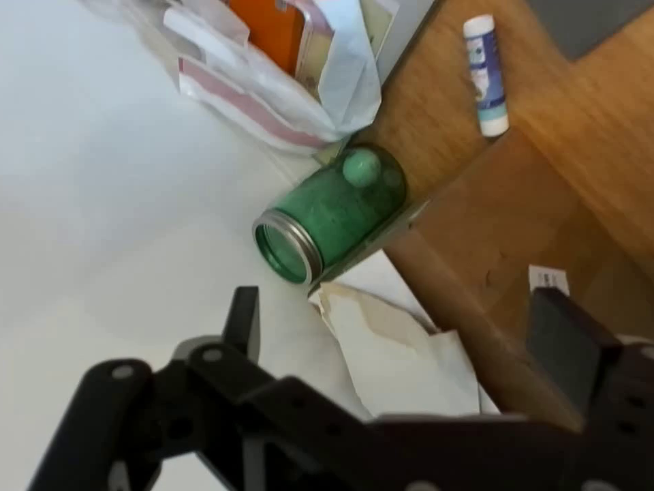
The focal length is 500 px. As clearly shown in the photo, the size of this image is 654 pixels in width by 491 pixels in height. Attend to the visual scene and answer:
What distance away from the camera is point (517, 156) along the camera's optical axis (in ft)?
1.39

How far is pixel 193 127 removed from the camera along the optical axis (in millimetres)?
625

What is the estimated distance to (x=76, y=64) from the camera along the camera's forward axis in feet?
1.96

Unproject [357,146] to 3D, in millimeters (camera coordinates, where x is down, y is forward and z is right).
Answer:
(-114, 584, 35)

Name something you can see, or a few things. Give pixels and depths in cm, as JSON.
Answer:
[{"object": "brown cardboard box", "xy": [502, 226], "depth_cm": 38.5}, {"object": "glue stick", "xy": [486, 76], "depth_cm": 41.3}, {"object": "green jar", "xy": [338, 205], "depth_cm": 53.9}, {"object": "plastic bag", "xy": [270, 96], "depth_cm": 56.0}]

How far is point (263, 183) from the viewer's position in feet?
2.09

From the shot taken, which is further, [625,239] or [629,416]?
[625,239]

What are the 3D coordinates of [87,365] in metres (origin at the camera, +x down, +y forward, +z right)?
(0.118, 0.481, -0.237)

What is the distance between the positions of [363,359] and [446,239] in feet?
0.53

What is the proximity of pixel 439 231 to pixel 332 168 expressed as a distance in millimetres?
239

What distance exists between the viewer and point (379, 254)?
0.39m

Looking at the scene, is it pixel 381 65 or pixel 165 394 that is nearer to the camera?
pixel 165 394

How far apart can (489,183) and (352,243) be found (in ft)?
0.60

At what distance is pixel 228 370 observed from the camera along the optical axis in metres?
0.11

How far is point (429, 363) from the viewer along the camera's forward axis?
0.39 m

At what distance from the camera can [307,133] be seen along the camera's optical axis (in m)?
0.58

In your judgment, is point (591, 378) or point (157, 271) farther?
point (157, 271)

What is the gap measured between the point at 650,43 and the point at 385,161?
266 mm
